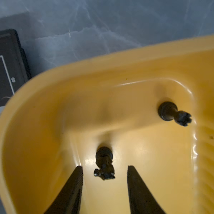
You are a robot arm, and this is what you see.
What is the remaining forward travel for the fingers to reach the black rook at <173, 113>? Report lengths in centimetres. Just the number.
2.5

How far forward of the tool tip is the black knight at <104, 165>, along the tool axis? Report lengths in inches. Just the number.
0.5

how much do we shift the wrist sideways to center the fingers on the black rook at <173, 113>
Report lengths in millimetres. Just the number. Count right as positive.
60

